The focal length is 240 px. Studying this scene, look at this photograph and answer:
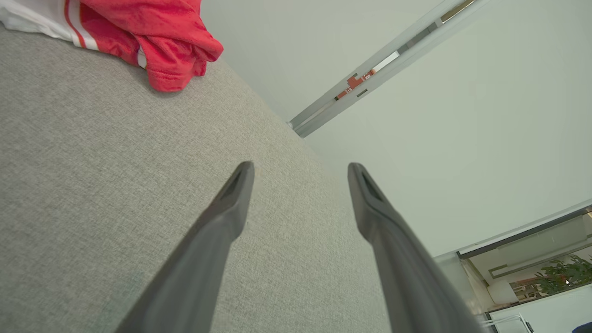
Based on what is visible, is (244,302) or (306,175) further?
(306,175)

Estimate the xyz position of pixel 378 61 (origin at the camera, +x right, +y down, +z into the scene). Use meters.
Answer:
(0.237, -0.303, 0.652)

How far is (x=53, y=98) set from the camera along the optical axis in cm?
15.9

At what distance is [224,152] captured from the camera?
263 millimetres

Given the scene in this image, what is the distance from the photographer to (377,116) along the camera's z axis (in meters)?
0.743

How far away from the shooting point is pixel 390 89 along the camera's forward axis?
2.262 ft

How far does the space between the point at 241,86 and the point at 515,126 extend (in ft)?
2.881

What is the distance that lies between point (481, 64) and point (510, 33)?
0.318 ft

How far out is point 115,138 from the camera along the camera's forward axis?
180 millimetres

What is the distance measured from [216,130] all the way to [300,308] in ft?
0.699

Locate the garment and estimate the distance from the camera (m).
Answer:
[145,35], 0.206 m

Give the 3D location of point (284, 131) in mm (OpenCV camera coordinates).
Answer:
(-20, -64, 419)

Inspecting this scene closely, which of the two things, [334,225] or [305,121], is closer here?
[334,225]

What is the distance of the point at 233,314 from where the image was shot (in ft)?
0.616

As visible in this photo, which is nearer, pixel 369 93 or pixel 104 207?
pixel 104 207

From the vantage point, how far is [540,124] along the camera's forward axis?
0.724 metres

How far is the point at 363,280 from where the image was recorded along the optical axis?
1.158ft

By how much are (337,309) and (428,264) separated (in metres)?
0.260
